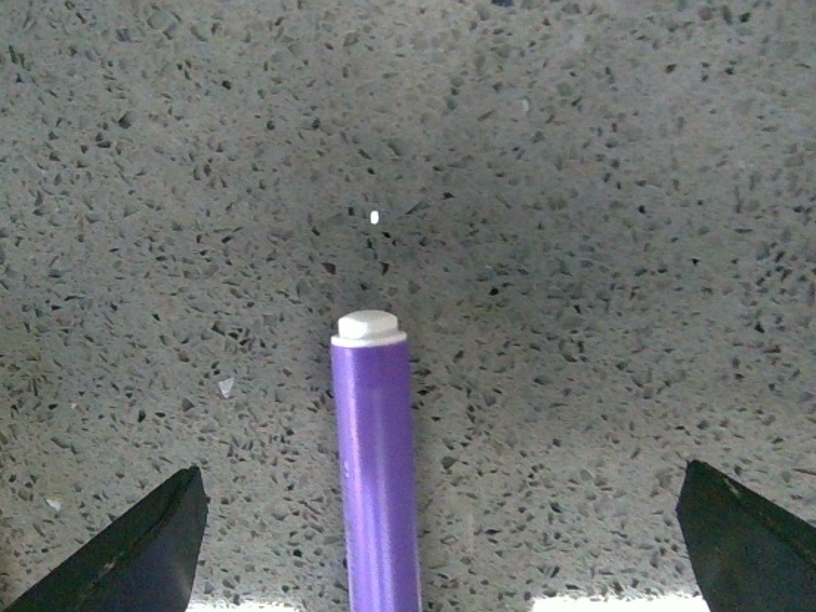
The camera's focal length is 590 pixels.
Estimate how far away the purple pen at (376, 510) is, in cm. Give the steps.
Physical size ≈ 1.5 cm
Endpoints: (343, 512), (415, 508)
Size in pixels = √((415 − 343)² + (512 − 508)²) = 72 px
Depth = focal length × physical size / size in pixels = 590 × 1.5 / 72 = 12.3 cm
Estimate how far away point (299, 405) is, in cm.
13.2
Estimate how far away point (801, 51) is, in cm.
11.5
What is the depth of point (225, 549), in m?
0.138
